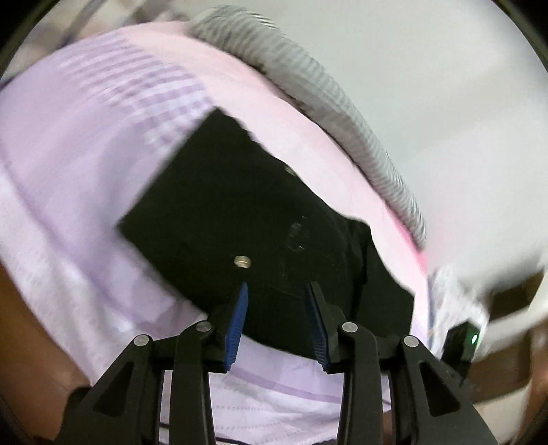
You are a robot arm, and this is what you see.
please estimate depth for the spot at pixel 382,241
(Unit: cm) Format: JSON Answer: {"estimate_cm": 45.5}
Is the spot at pixel 106,166 more distant from the camera than 30 cm? Format: JSON Answer: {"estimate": false}
Give me the depth of the spot at pixel 314,275. (Unit: cm) Format: JSON Answer: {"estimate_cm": 23.5}
which of the spot at pixel 114,329 and the spot at pixel 286,399 does the camera see from farther away
Format: JSON Answer: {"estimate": "spot at pixel 286,399"}
How far into the scene is the spot at pixel 187,73, counting from the camera? (Unit: cm) Format: JSON Answer: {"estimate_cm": 22.6}
What distance is the spot at pixel 302,55 from the camera at? (Unit: cm) Format: JSON Answer: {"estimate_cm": 33.0}
Calculate the distance from the spot at pixel 314,275 to the spot at pixel 286,399. (Unit: cm) Format: JSON Answer: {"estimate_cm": 14.4}
